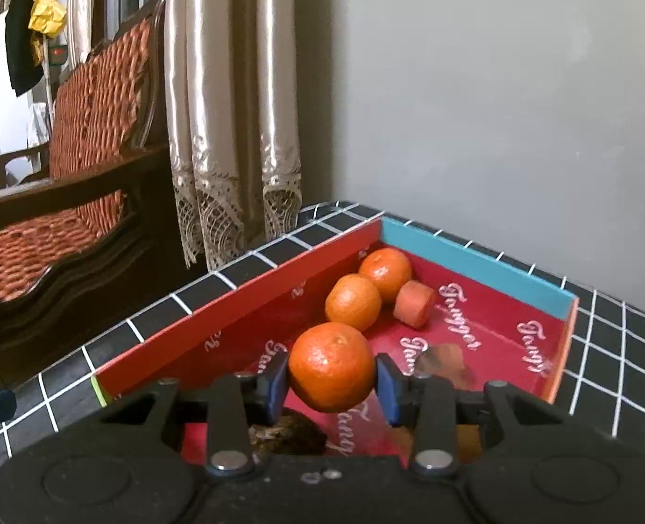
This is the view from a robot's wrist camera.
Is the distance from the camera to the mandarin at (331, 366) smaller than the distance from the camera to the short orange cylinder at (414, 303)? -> yes
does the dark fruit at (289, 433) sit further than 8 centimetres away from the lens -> yes
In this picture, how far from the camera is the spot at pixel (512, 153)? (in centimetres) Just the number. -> 34
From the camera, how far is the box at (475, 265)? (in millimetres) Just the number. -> 235
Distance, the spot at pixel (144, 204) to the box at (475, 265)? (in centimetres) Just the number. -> 56
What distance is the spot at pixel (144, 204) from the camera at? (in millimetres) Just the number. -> 573
